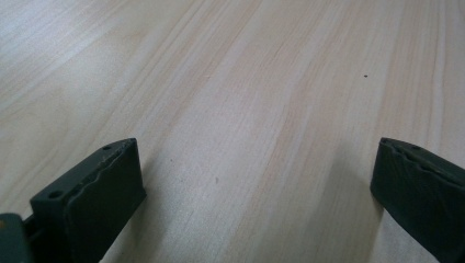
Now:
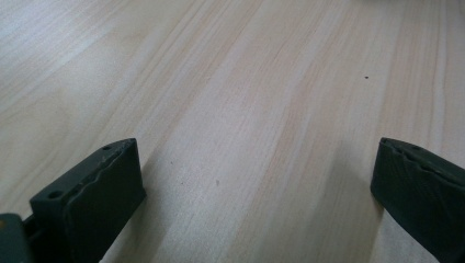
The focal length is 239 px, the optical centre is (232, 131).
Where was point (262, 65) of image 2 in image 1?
[262, 63]
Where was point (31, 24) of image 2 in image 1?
[32, 23]
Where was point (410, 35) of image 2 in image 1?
[409, 34]
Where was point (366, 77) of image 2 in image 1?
[365, 76]
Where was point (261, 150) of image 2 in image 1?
[260, 148]
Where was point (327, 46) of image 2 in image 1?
[326, 45]
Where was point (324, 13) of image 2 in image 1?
[323, 12]
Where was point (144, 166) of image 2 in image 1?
[144, 164]
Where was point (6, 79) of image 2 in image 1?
[6, 77]
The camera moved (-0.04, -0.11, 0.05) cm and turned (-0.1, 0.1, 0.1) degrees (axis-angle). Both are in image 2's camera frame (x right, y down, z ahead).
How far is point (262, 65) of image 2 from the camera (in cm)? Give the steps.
Same point in image 1: (262, 63)
Lens distortion: small
Without the rotation = (262, 63) rotated by (0.1, -0.1, -0.1) degrees = (261, 63)
Parallax in y = 63 - 65 = -2 px, too small to triangulate
Depth ≈ 12.9 cm
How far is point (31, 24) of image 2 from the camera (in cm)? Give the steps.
Same point in image 1: (32, 23)
Lens distortion: small
Without the rotation = (32, 23) rotated by (0.1, -0.1, -0.1) degrees = (31, 23)
Parallax in y = 23 - 24 = -1 px, too small to triangulate
Depth ≈ 14.3 cm
